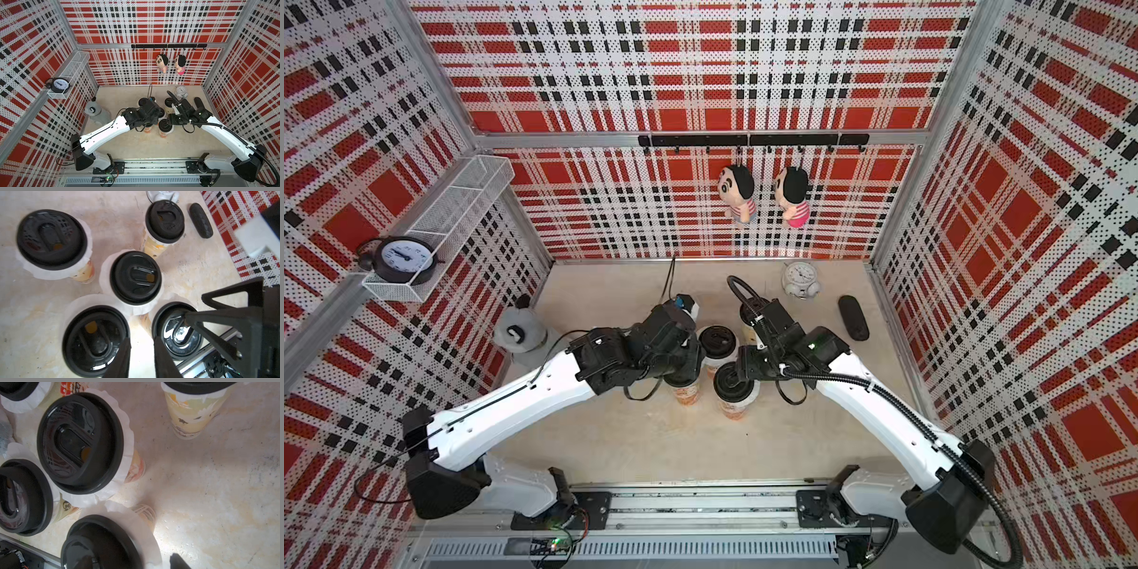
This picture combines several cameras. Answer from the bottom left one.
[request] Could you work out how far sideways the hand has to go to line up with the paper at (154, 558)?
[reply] 2 centimetres to the right or so.
